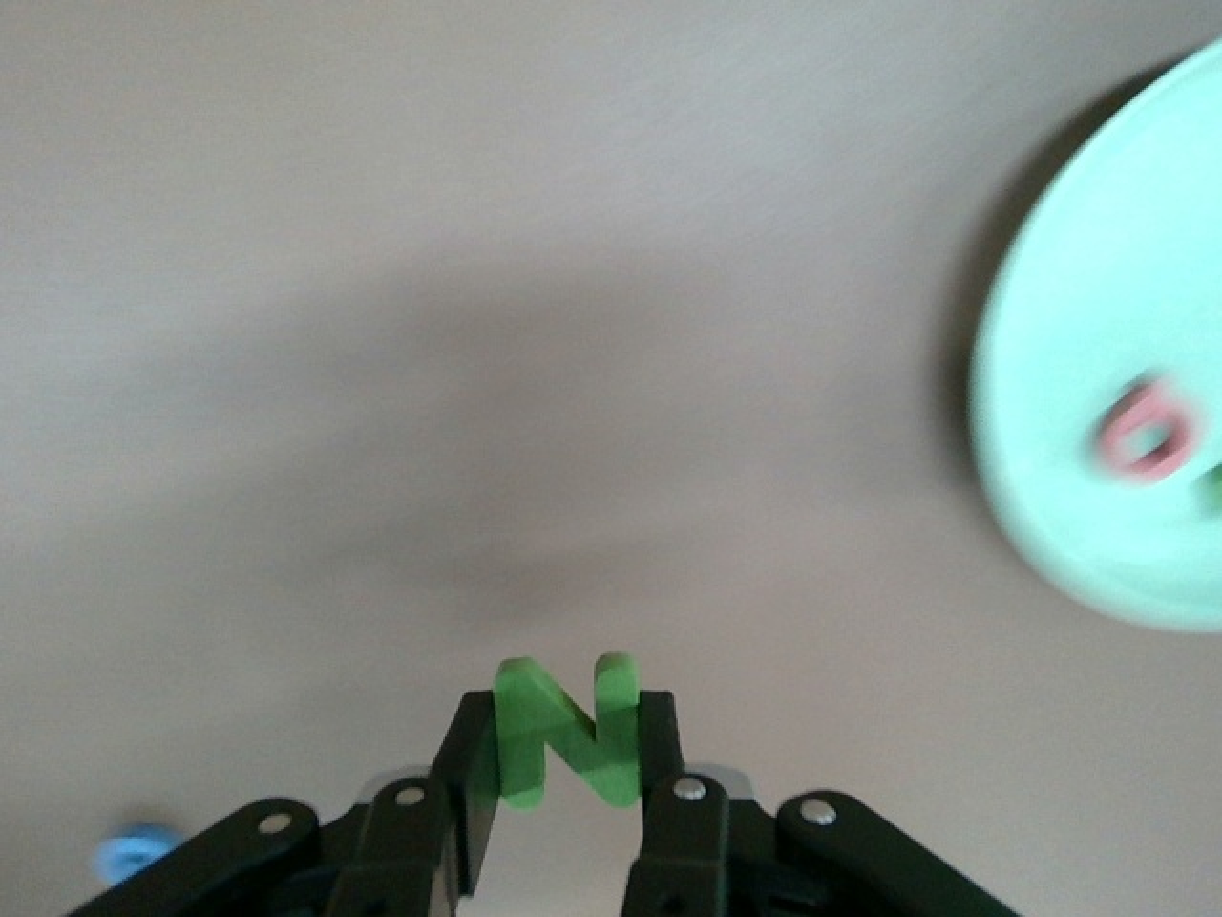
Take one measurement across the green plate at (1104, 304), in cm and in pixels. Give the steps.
True span ~ 16.4 cm
Opposite edges: (1096, 134), (1096, 608)
Span in pixels = 608 - 134 = 474 px
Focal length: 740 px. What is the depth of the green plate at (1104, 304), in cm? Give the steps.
Distance = focal length * true span / span in pixels = 740 * 16.4 / 474 = 25.6 cm
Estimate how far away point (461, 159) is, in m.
0.24
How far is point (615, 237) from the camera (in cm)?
24.8
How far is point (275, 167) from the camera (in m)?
0.24
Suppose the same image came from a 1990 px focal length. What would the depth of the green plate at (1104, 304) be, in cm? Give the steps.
Distance = focal length * true span / span in pixels = 1990 * 16.4 / 474 = 68.9 cm
